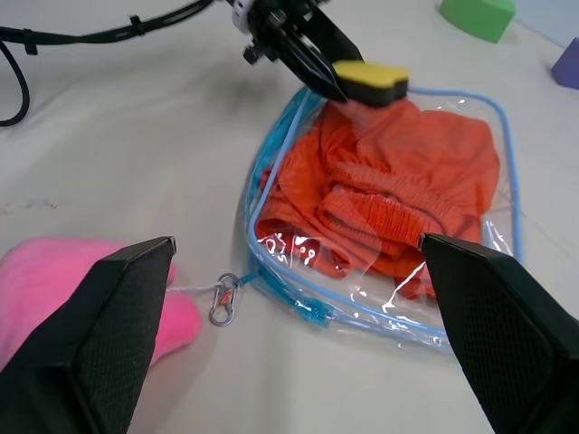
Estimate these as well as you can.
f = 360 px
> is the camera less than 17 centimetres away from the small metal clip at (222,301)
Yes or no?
No.
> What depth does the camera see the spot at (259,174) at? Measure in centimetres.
26.7 centimetres.
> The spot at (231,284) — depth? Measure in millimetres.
235 millimetres.
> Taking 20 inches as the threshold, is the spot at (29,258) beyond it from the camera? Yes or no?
No.
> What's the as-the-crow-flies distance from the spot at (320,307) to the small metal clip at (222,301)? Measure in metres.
0.063 metres.
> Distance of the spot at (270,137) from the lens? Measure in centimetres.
28.7 centimetres.
